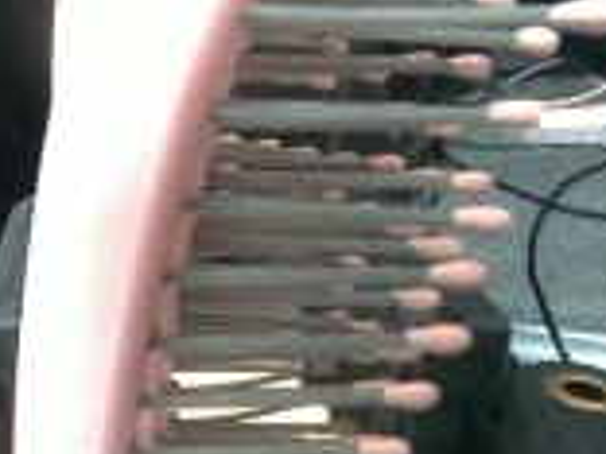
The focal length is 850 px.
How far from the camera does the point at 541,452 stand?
0.237 ft

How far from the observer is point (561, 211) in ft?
5.173

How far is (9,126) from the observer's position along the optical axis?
4.628 feet

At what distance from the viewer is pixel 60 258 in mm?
58

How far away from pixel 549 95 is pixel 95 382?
1911 millimetres

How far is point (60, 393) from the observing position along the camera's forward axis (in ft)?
0.199

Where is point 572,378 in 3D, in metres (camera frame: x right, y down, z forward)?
(0.023, 0.013, 0.082)

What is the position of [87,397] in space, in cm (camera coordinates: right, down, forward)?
(-1.6, 1.3, 6.1)

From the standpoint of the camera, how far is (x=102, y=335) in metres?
0.059

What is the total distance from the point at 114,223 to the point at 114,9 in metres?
0.015

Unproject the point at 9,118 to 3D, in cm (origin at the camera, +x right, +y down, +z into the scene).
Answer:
(-50.9, -19.1, 140.8)

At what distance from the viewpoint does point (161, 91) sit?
56mm

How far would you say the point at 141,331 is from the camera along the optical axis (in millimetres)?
60

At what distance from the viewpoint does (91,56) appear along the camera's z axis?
2.21 inches
